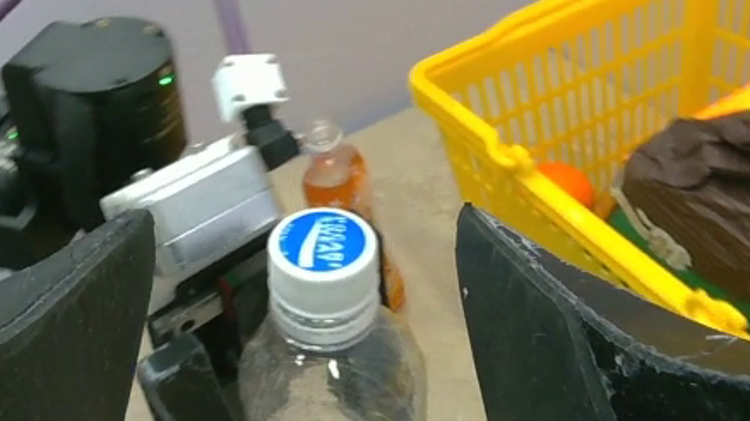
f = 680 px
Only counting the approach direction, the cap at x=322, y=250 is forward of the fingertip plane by 0.010 m.
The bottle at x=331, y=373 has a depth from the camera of 0.187 m.
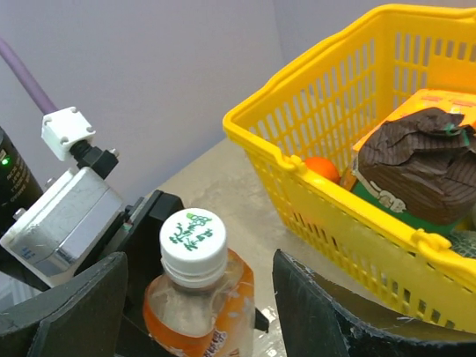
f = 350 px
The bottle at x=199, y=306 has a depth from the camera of 0.170 m.
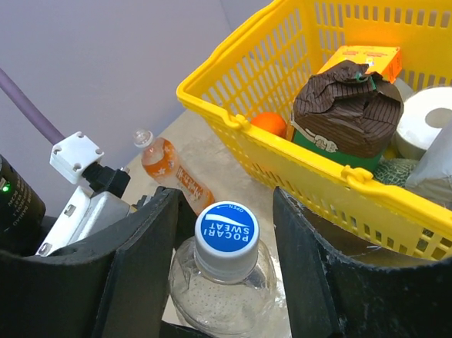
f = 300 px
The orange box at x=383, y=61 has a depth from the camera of 0.459 m.
